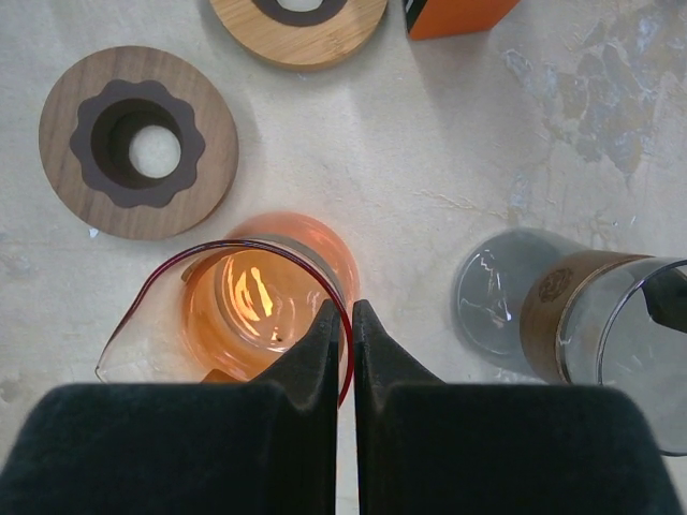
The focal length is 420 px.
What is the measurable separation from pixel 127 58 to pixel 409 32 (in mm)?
156

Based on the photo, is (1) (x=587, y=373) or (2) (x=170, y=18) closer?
(1) (x=587, y=373)

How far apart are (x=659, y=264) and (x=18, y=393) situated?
1.099 feet

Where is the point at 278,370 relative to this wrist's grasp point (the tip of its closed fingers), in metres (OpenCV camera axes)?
(-0.013, 0.006, -0.064)

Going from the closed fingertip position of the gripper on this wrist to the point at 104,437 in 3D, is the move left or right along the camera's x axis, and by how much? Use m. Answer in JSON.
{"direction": "left", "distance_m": 0.018}

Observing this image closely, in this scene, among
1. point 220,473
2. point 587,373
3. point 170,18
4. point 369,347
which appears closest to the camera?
point 220,473

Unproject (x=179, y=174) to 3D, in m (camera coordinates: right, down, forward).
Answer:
(-0.091, -0.047, 0.222)

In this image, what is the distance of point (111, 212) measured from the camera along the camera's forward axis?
0.727 feet

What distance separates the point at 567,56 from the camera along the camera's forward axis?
26.4 centimetres

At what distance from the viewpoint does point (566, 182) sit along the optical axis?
0.892ft

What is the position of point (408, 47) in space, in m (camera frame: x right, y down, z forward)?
(0.035, -0.131, 0.254)

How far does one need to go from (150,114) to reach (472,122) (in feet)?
0.621

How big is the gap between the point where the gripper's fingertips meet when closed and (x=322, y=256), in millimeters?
107

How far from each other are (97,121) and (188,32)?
7.5 cm

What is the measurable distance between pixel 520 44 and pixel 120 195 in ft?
0.826

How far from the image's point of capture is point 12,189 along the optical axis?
0.787 ft

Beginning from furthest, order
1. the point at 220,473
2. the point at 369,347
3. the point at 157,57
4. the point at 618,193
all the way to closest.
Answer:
the point at 618,193 → the point at 157,57 → the point at 369,347 → the point at 220,473

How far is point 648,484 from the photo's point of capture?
0.030 meters

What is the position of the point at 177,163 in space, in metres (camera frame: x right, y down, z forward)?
(-0.102, -0.059, 0.247)

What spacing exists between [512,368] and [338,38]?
0.230 meters

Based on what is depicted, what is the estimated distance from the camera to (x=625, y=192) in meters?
0.277

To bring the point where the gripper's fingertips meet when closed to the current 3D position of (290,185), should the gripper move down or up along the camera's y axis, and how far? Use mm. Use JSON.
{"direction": "up", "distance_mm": 63}

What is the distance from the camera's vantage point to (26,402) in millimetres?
252

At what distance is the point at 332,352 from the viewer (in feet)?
0.319

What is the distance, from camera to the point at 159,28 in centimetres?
24.0

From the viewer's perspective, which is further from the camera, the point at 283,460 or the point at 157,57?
the point at 157,57

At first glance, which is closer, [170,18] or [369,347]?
[369,347]
